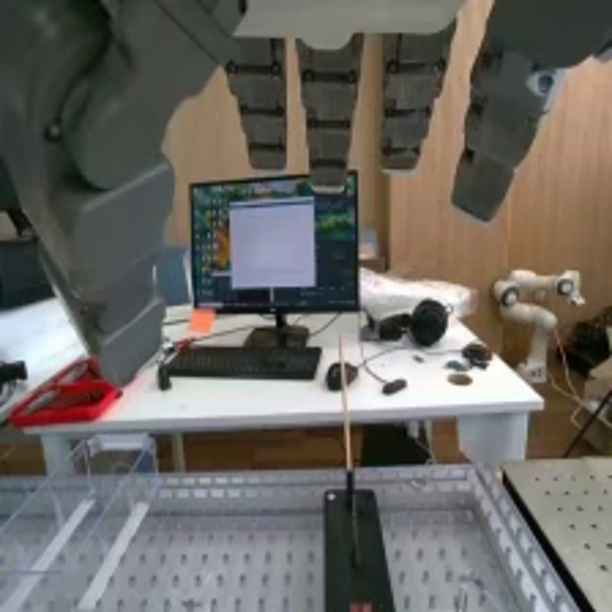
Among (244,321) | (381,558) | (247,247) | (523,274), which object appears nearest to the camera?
(381,558)

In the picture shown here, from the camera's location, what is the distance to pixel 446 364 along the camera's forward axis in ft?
3.339

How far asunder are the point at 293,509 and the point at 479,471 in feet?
0.884

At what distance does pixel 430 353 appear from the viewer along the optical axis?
42.52 inches

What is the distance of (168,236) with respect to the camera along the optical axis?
3008 mm

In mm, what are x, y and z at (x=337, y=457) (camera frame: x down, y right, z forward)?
(599, 143, 1948)

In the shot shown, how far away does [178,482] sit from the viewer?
552 millimetres

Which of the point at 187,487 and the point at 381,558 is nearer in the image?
the point at 381,558

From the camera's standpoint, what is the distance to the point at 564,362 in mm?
2861

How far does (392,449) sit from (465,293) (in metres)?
0.469

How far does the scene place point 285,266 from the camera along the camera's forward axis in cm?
118.4

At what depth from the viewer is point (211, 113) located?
9.402ft

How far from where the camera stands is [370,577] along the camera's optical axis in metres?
0.390

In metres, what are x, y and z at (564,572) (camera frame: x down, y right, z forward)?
(0.219, 0.276, 0.404)

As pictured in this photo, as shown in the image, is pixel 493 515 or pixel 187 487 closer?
pixel 493 515

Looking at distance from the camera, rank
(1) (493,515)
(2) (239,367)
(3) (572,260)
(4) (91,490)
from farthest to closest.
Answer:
(3) (572,260), (2) (239,367), (4) (91,490), (1) (493,515)

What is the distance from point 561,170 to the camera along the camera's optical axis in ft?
9.014

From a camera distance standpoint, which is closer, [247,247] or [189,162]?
[247,247]

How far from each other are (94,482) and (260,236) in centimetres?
76.9

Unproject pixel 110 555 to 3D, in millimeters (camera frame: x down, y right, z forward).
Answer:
(216, -228, 424)

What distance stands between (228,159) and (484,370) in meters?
2.436

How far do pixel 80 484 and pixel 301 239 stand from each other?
79.8 centimetres

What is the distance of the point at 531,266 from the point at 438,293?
2063 mm
